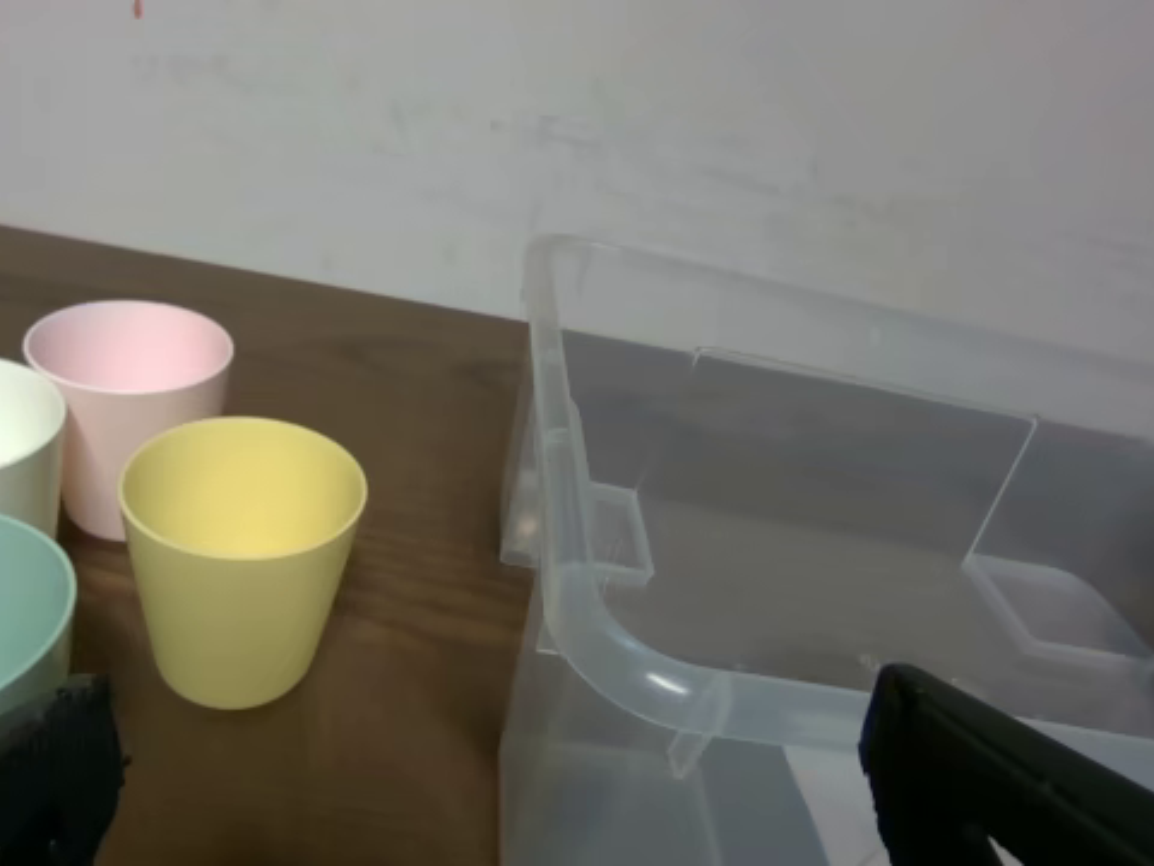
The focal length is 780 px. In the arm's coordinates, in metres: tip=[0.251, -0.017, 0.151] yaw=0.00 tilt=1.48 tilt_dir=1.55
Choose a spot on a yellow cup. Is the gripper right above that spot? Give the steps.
Yellow cup: pixel (244, 491)
Where the gripper would land: below the image
Error right in the image ≈ -0.064 m
Error up in the image ≈ 0.174 m
Image right, in the arm's axes = (cos(yaw), sin(yaw)) = (cos(0.00), sin(0.00)) = (1.000, 0.000)
Image up, in the arm's axes = (-sin(yaw), cos(yaw)) = (0.000, 1.000)
Move = error right × image right + error up × image up = -0.064 × (1.000, 0.000) + 0.174 × (0.000, 1.000) = (-0.064, 0.174) m
Goal = tip + move = (0.251, -0.017) + (-0.064, 0.174) = (0.187, 0.157) m
Distance to move = √((-0.064)² + 0.174²) = 0.185 m
Lined up (within 0.02 m)? 0.185 ≥ 0.02, so no
